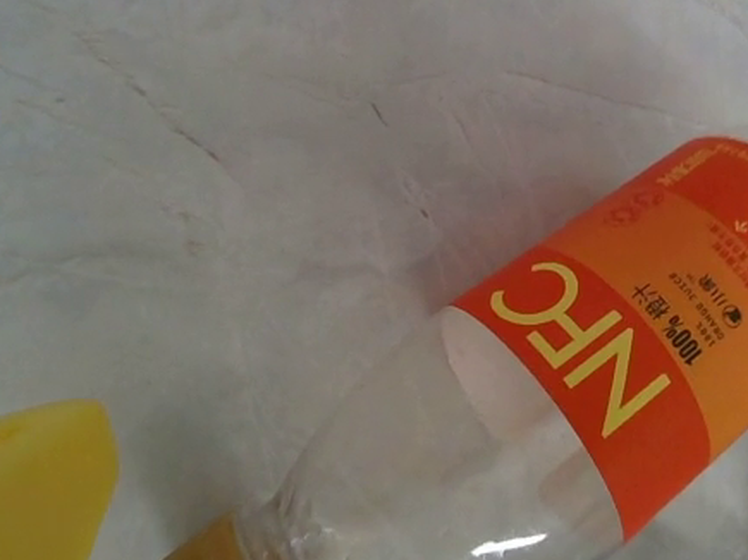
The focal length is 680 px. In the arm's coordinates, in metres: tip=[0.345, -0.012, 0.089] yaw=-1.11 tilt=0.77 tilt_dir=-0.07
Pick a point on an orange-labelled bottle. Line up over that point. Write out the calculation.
Orange-labelled bottle: pixel (654, 342)
Going straight down, the gripper lands at: (314, 387)
Gap right in the image ≈ 0.045 m
Gap up in the image ≈ 0.011 m
Image right, in the arm's axes = (cos(yaw), sin(yaw)) = (cos(-1.11), sin(-1.11)) = (0.445, -0.896)
Image up, in the arm's axes = (-sin(yaw), cos(yaw)) = (0.896, 0.445)
Move = gap right × image right + gap up × image up = 0.045 × (0.445, -0.896) + 0.011 × (0.896, 0.445) = (0.030, -0.035) m
Goal = tip + move = (0.345, -0.012) + (0.030, -0.035) = (0.375, -0.047) m
Distance to move = √(0.030² + (-0.035)²) = 0.046 m
Lined up before moving (within 0.02 m)? 0.046 ≥ 0.02, so no
